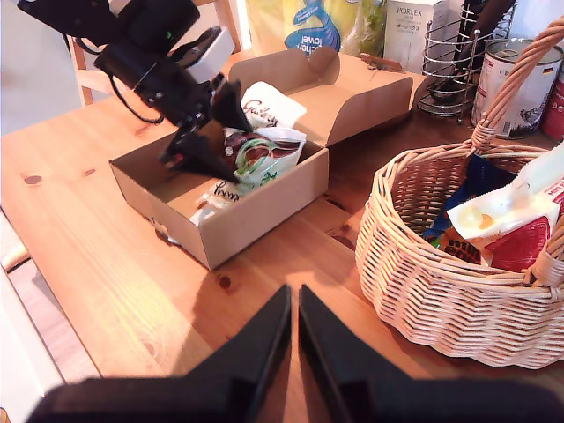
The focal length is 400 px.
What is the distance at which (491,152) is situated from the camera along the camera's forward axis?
377mm

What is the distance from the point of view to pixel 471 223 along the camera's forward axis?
30.5 cm

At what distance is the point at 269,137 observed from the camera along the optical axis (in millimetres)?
521

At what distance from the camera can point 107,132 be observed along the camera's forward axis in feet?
2.335

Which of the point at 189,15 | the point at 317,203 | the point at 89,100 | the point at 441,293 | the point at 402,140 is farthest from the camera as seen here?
the point at 89,100

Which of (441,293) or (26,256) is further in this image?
(26,256)

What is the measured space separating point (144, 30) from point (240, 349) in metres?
0.367

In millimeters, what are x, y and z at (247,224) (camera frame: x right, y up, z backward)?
(-46, -12, -448)

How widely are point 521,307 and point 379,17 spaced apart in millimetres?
626

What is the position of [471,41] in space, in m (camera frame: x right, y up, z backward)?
(0.286, 0.267, -0.622)

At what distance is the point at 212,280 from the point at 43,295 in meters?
0.182

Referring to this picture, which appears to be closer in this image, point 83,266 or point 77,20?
point 77,20

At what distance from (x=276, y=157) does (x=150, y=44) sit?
0.193 metres

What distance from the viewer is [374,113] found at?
0.550 m

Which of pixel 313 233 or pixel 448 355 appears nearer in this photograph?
pixel 448 355

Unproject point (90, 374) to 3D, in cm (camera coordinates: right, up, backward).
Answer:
(-17.5, -14.3, -35.6)

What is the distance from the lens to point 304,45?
2.706 ft

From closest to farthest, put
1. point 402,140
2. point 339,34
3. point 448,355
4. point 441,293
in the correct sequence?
point 441,293
point 448,355
point 402,140
point 339,34

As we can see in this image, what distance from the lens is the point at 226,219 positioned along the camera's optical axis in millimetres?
421

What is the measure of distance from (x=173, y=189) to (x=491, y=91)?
486mm

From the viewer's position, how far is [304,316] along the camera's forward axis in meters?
0.106

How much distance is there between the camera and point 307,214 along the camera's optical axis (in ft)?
1.666

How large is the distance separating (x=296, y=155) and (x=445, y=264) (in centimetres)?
28.2
